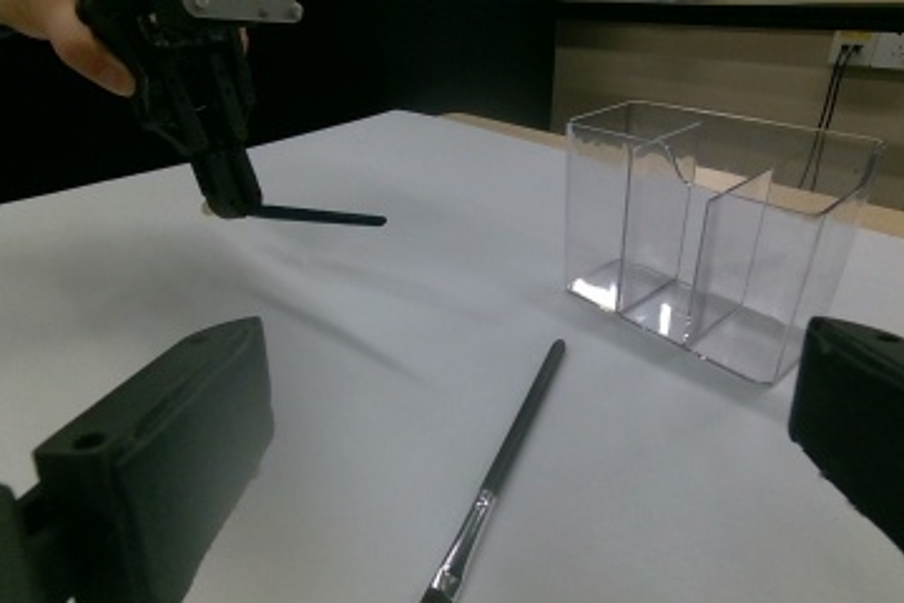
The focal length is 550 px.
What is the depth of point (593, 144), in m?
0.267
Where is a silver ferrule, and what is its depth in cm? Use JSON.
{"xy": [458, 546], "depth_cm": 18.5}
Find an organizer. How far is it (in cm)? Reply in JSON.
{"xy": [716, 197], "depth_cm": 22.3}
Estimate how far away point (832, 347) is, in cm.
8.2
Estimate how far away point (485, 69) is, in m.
1.298
